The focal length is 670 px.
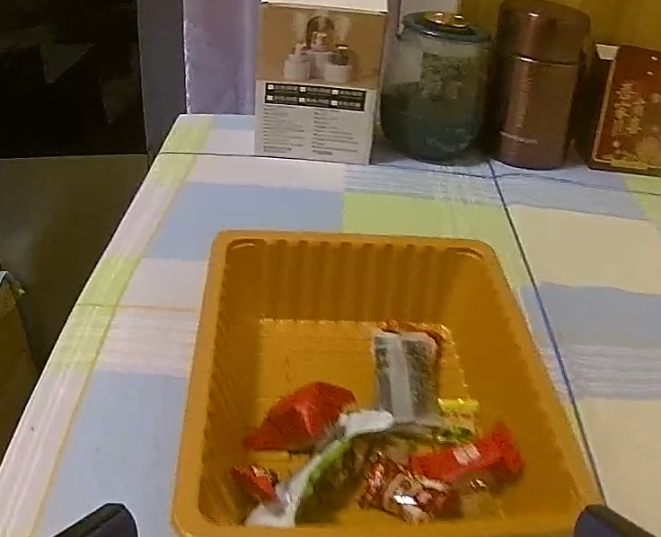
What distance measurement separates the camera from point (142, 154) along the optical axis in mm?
971

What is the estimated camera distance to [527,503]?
0.355 m

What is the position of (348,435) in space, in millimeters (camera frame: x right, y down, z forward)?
(11, 97, 385)

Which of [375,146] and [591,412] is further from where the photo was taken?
[375,146]

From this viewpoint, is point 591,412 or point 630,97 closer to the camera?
point 591,412

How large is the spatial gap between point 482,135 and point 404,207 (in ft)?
0.660

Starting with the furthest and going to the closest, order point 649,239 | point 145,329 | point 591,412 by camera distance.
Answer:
point 649,239
point 145,329
point 591,412

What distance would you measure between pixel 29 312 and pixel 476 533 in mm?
1048

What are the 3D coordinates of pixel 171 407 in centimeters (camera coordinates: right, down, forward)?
(-10.7, 9.2, 43.6)

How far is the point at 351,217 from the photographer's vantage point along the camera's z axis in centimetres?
65.8

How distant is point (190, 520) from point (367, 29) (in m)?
0.538

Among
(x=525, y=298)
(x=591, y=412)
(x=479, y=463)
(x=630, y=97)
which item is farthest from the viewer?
(x=630, y=97)

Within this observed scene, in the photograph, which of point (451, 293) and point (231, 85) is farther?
point (231, 85)

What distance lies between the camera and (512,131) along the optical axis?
2.516 feet

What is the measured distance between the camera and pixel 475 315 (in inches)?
19.09

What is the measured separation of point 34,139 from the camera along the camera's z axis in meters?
0.955

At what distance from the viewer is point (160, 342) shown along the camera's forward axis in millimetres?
489

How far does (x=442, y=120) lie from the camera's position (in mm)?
748

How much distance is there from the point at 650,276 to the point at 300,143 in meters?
0.401

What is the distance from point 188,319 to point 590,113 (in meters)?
0.556

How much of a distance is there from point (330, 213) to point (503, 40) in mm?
300

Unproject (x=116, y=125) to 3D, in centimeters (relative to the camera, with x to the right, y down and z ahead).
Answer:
(-31.6, -21.7, 94.4)

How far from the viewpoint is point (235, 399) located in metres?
0.412
